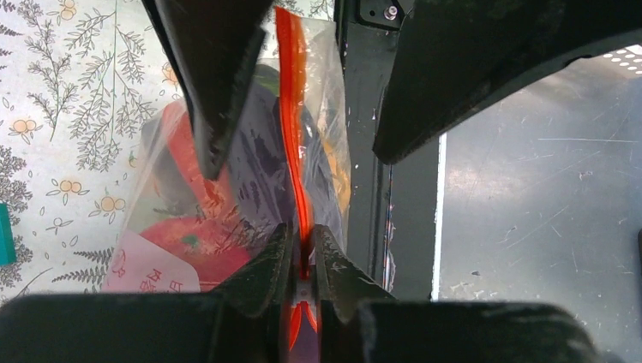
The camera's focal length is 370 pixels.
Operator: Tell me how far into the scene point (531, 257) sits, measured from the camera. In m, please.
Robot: 0.456
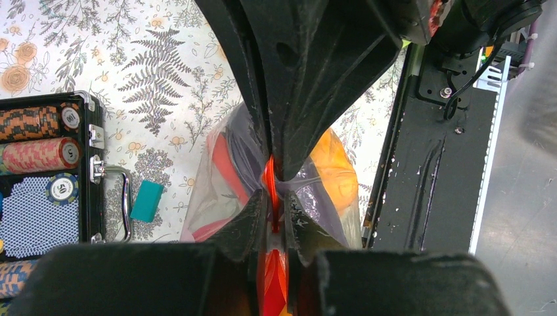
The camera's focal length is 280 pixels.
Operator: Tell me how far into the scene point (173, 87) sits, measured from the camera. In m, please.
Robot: 0.393
